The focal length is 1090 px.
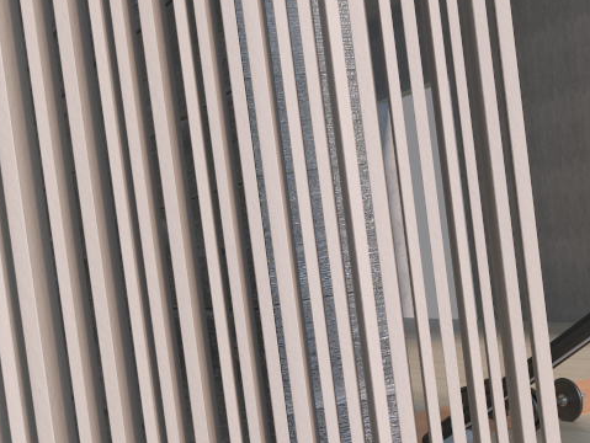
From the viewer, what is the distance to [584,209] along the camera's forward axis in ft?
25.5

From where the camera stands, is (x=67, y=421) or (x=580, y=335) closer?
(x=67, y=421)

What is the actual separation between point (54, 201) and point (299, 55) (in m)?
0.74

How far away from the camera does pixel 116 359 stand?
1.03 meters

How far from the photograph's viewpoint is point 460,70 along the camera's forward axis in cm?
119

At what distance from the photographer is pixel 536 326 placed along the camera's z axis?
1.21 m

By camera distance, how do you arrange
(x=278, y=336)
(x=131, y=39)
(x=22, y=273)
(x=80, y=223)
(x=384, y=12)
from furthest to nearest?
(x=80, y=223), (x=278, y=336), (x=384, y=12), (x=131, y=39), (x=22, y=273)

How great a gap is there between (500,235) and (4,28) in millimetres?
562

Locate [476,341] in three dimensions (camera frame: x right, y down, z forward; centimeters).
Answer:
(19, 13, 118)

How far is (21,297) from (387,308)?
379 mm

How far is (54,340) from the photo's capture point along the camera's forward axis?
103 cm

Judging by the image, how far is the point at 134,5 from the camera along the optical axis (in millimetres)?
2145

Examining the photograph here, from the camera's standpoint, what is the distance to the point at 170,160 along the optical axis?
3.48 feet

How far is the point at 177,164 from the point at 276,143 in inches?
4.1

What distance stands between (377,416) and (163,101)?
389 mm

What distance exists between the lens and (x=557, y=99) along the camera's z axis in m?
7.93

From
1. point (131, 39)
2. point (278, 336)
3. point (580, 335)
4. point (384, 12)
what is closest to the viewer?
point (131, 39)

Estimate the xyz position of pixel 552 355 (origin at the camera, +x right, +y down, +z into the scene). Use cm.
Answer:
(80, 41, 339)

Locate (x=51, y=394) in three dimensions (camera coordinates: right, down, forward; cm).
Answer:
(-23, 16, 100)

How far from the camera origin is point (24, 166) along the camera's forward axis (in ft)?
3.35

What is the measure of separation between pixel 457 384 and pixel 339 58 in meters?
0.37

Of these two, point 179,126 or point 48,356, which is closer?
point 48,356

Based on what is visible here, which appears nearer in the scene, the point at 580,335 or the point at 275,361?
the point at 275,361
